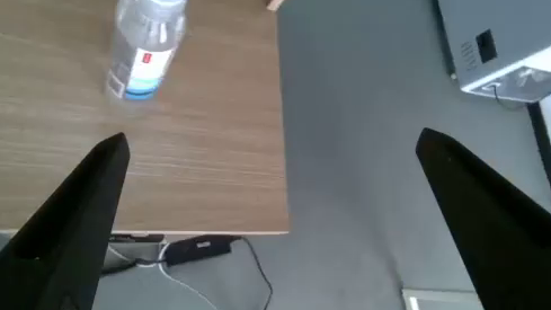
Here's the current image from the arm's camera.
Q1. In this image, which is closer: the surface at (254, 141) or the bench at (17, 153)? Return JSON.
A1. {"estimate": "bench at (17, 153)"}

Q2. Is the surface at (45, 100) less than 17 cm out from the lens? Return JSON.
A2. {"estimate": false}

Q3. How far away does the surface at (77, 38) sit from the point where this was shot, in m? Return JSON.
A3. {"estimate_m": 0.42}

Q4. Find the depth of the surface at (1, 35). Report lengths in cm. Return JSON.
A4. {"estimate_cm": 37}

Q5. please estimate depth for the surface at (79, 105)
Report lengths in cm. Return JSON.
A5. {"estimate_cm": 40}

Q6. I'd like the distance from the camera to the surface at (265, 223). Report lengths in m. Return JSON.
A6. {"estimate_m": 0.49}

